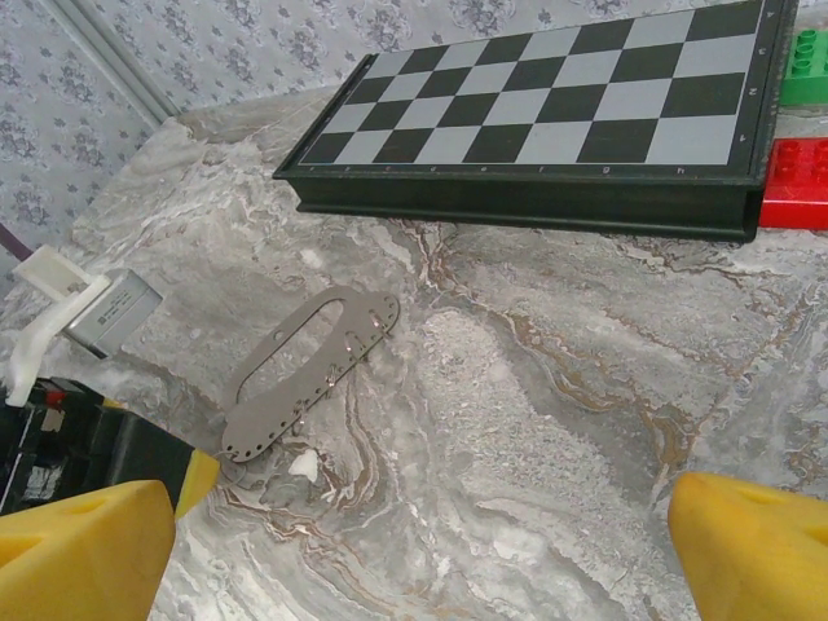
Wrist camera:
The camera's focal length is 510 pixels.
In the wrist camera view, aligning the jaws with the green block near (806, 74) takes a move of 0.240 m right and 0.072 m up.
The camera sees the green block near (806, 74) at a depth of 0.308 m.
In the eye-in-hand camera, the up/down gap between the gripper's aim and the chessboard near (630, 126) is 0.043 m up.
To line the gripper up with the red block near (795, 203), it should move 0.200 m right and 0.011 m up.
